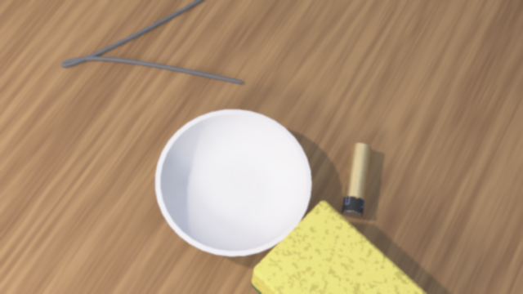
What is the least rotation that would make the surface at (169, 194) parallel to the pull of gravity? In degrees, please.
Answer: 37
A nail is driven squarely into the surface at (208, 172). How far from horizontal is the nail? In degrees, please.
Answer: 90
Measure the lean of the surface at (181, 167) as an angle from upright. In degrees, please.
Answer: 48
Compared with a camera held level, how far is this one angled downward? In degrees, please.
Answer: 67
